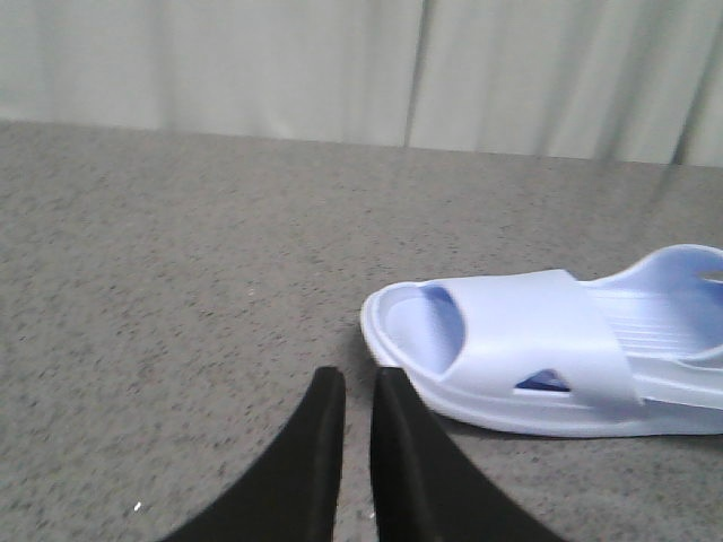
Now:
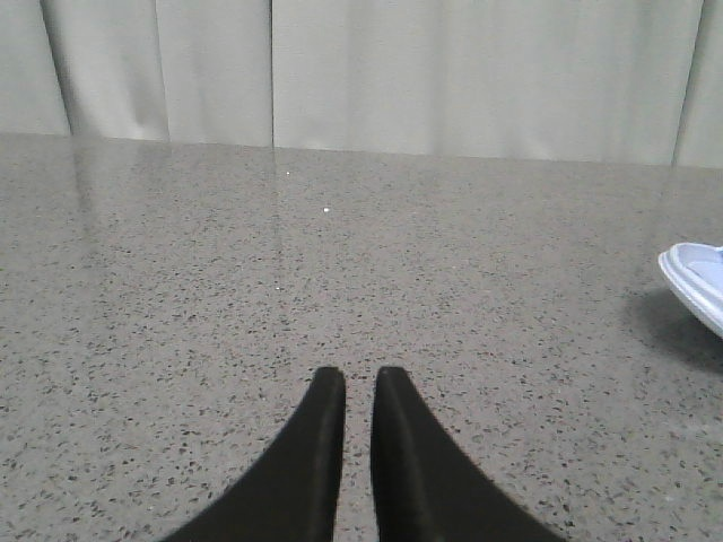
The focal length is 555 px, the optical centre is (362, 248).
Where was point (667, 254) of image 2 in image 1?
[368, 303]
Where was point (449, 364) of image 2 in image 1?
[138, 467]
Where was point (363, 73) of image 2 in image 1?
[63, 30]
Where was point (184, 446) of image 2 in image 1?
out of view
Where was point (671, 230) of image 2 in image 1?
[393, 235]
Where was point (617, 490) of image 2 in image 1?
out of view
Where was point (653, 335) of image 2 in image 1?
[359, 381]
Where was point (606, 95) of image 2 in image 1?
[343, 76]
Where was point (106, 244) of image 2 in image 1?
out of view
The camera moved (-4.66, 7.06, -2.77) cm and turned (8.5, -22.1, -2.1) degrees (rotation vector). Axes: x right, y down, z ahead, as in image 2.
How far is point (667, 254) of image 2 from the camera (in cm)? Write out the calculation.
Same point in image 1: (368, 303)
Lens distortion: small
Without the rotation = (368, 303) rotated by (-8.5, 22.1, 2.1) degrees = (594, 402)
Parallax in y = 402 - 254 = 148 px
Pixels from centre = 402 - 248 = 154 px
Depth = (focal length * move down - pixels from centre * move ahead) / parallax = (555 * 7.06 - 154 * (-2.77)) / 148 = (3918.3 - (-426.58)) / 148 = 4344.88 / 148 = 29.4 cm
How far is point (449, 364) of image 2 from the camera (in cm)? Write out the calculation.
Same point in image 1: (138, 467)
Lens distortion: small
Without the rotation = (138, 467) rotated by (-8.5, 22.1, 2.1) degrees = (347, 543)
Parallax in y = 543 - 364 = 179 px
Pixels from centre = 543 - 248 = 295 px
Depth = (focal length * move down - pixels from centre * move ahead) / parallax = (555 * 7.06 - 295 * (-2.77)) / 179 = (3918.3 - (-817.15)) / 179 = 4735.45 / 179 = 26.5 cm
